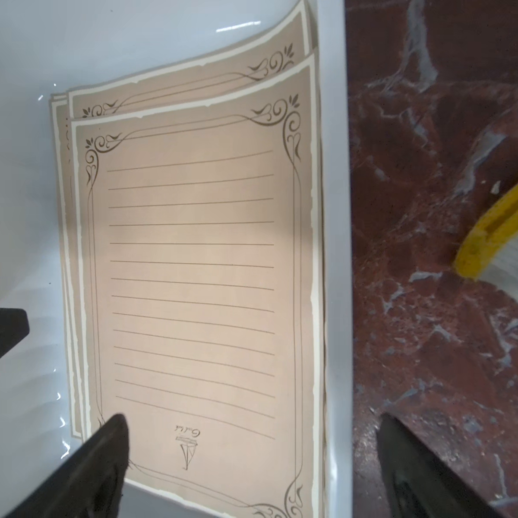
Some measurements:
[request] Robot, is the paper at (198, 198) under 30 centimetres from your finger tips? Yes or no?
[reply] Yes
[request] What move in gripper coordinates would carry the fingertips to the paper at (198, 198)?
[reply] Left by 3.5 centimetres / up by 3.8 centimetres / forward by 12.0 centimetres
